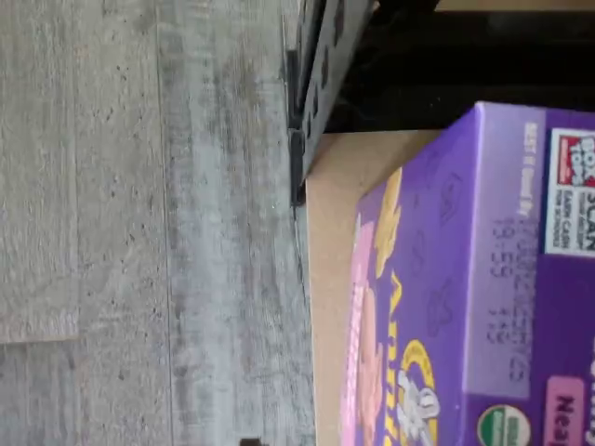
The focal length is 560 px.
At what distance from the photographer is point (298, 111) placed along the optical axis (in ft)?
1.17

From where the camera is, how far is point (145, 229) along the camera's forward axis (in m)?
0.37

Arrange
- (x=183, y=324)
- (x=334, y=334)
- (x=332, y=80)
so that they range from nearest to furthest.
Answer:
1. (x=332, y=80)
2. (x=334, y=334)
3. (x=183, y=324)

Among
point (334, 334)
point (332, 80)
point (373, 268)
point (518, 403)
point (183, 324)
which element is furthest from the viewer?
point (183, 324)

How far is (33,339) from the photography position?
0.36 m

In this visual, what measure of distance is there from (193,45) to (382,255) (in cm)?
25.7

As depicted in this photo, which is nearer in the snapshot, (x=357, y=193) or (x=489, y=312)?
(x=489, y=312)

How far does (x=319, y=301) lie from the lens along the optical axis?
308 millimetres

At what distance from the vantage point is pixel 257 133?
1.265ft

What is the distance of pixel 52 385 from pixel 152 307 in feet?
0.26

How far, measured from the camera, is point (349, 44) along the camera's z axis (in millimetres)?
133

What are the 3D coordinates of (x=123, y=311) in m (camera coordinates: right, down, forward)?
(-0.119, 0.051, 0.368)

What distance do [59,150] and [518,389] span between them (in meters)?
0.34

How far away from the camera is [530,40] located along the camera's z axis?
25.7cm

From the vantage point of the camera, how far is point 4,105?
37.2cm

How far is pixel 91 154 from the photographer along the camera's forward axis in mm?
374

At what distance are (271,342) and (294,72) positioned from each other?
178mm

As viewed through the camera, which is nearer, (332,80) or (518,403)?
(518,403)

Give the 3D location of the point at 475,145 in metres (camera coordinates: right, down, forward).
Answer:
(0.034, -0.018, 0.113)

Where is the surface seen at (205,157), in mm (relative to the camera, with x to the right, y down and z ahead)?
(-68, -51, 381)

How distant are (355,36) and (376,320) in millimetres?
101

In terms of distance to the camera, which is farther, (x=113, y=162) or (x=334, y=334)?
(x=113, y=162)

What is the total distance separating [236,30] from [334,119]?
0.435 ft
